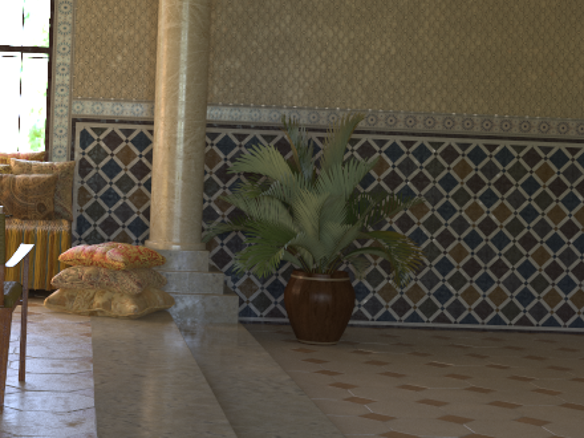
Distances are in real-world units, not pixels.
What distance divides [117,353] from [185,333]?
246 centimetres

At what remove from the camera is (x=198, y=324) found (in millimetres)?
12201

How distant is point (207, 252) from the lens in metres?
12.7

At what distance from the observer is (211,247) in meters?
13.7

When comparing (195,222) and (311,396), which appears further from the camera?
(195,222)

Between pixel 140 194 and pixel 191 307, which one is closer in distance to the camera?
pixel 191 307

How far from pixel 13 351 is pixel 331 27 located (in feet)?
21.0

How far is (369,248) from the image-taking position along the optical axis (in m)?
12.7

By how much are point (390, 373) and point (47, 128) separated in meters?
5.59

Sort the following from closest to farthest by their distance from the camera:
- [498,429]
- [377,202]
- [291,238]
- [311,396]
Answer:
[498,429], [311,396], [291,238], [377,202]

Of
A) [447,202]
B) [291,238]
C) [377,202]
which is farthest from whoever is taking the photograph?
[447,202]

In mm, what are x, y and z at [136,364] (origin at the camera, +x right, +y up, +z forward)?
(-1154, -1076, 8662)

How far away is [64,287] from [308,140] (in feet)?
12.7

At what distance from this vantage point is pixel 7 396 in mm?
7264

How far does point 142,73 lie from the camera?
1340 cm

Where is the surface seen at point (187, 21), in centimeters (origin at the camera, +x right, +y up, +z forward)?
(-112, 212, 1254)

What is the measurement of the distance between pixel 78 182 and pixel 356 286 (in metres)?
3.46

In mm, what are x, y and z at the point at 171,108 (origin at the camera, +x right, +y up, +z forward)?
(-1293, 1194, 12589)

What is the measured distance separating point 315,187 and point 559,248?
367cm

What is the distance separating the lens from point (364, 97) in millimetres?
13880

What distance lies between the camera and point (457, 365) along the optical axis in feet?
38.4

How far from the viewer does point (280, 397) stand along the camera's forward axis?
28.6 ft

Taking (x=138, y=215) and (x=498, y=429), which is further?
(x=138, y=215)
